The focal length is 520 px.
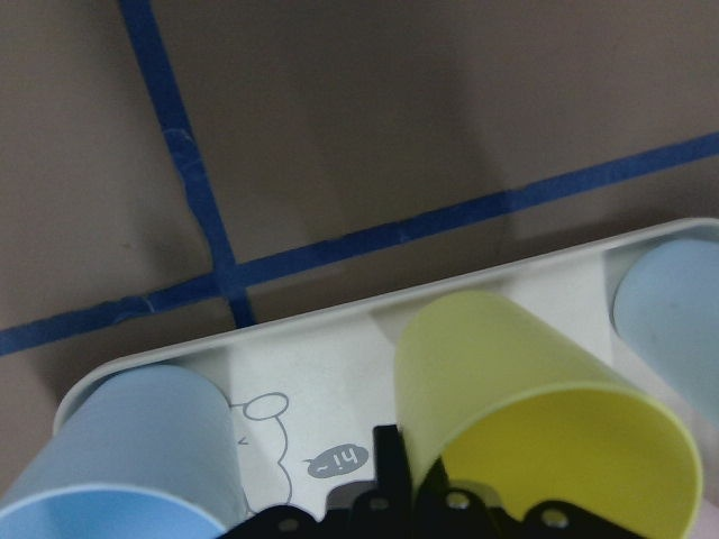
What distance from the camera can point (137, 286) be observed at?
199mm

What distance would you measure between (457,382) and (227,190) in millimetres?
111

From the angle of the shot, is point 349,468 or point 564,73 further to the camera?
point 349,468

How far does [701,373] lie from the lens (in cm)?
17.8

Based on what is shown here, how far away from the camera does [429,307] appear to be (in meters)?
0.195

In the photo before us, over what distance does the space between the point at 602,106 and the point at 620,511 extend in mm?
151

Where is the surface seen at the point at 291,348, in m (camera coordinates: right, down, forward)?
(-0.029, 0.032, 0.216)

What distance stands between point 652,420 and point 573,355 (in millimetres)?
28

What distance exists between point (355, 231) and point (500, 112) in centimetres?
7.3

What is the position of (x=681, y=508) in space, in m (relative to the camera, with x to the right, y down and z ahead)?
(0.085, 0.063, 0.139)

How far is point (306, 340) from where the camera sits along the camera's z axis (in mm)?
216

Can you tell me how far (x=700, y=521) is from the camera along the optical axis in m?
0.275

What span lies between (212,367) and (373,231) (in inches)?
3.36

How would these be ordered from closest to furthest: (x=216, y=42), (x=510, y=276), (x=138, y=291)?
(x=216, y=42) → (x=138, y=291) → (x=510, y=276)

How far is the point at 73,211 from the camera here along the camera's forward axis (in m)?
0.186

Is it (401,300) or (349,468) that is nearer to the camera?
(401,300)

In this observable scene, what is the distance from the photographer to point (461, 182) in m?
0.210

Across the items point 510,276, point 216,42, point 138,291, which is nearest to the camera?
point 216,42

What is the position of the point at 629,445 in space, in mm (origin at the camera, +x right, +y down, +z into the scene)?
(80, 52, 155)

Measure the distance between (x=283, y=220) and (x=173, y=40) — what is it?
72mm

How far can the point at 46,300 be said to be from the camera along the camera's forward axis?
194mm

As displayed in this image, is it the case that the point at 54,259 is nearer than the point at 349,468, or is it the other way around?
the point at 54,259

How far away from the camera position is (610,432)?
162mm
